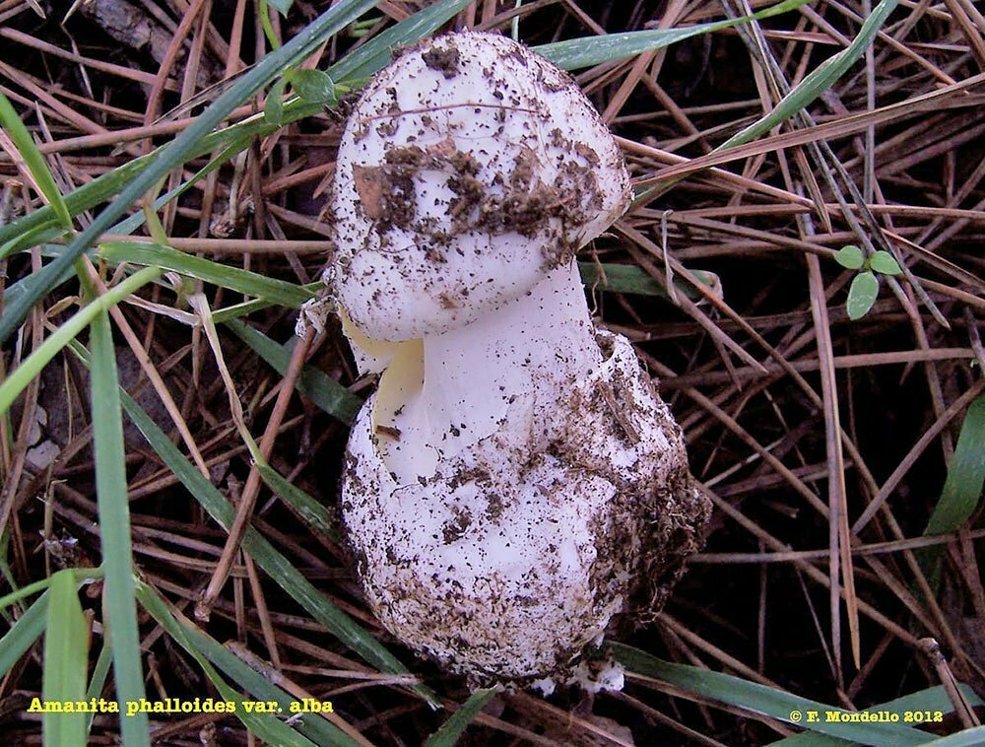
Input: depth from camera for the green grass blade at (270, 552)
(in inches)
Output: 7.8 inches or so.
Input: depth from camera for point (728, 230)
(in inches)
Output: 8.3 inches or so.
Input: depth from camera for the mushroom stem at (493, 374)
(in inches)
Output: 6.8 inches or so.
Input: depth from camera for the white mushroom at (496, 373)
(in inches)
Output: 6.8 inches or so.
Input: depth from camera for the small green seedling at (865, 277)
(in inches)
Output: 7.8 inches or so.
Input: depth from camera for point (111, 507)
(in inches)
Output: 5.9 inches or so.
